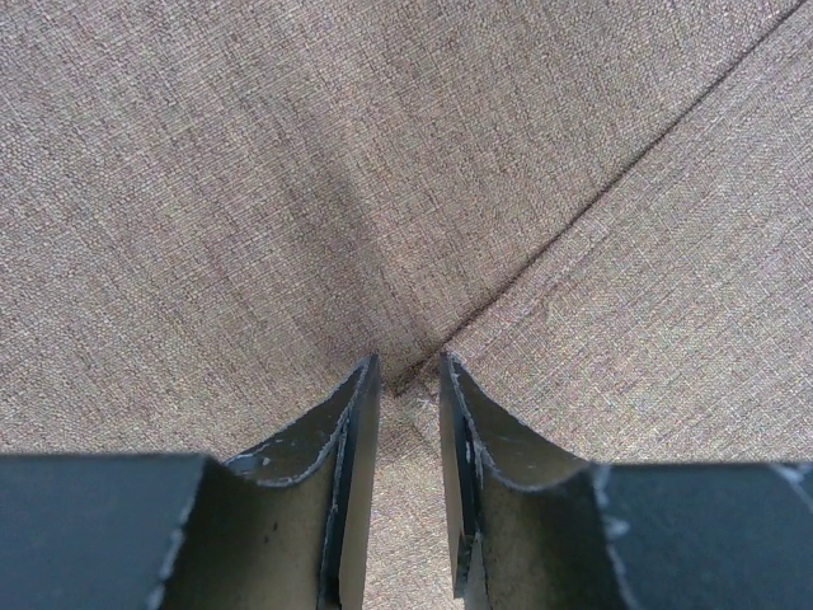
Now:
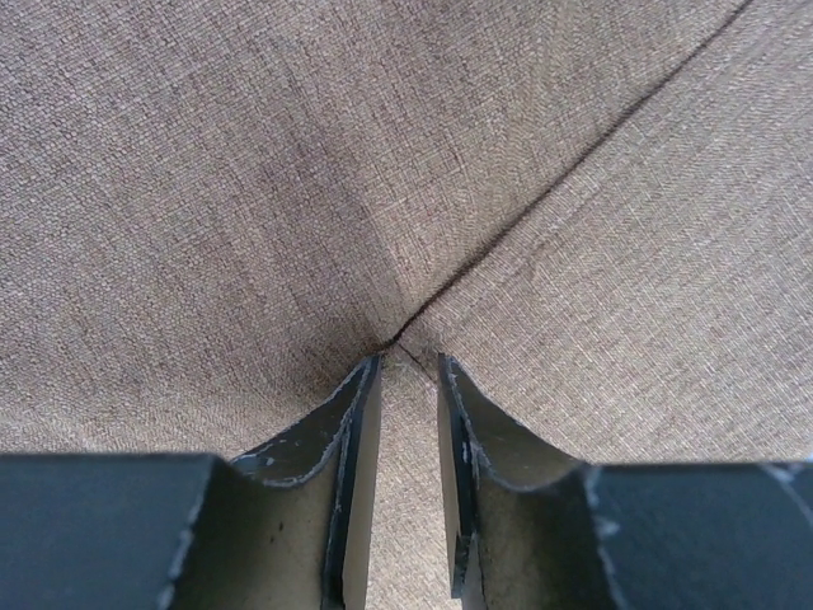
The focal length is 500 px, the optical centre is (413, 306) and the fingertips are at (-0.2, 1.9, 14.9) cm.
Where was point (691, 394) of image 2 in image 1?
[716, 440]
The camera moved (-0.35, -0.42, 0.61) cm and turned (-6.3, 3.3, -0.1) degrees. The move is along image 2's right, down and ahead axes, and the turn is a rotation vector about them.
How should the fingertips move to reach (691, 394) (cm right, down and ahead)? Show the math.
In image 1: (716, 440)
Lens distortion: small
Corrected for the turn = (716, 440) rotated by (6.3, -3.3, 0.1) degrees = (672, 380)
Shift in x = 672 - 691 = -19 px
Pixels from centre = 672 - 413 = 259 px
Depth = (focal length × move right - pixels from centre × move ahead) / shift = (500 × (-0.35) - 259 × 0.61) / (-19) = (-175 - 157.99) / (-19) = -332.99 / (-19) = 17.5 cm
Right of the camera ≈ 9.9 cm
Down from the camera ≈ 3.1 cm
From the fingertips = (right, down, depth) - fingertips = (9.9, 3.1, 17.5) - (-0.2, 1.9, 14.9) = (10.1, 1.2, 2.6) cm
If I closed now, would that point be between the fingertips? no
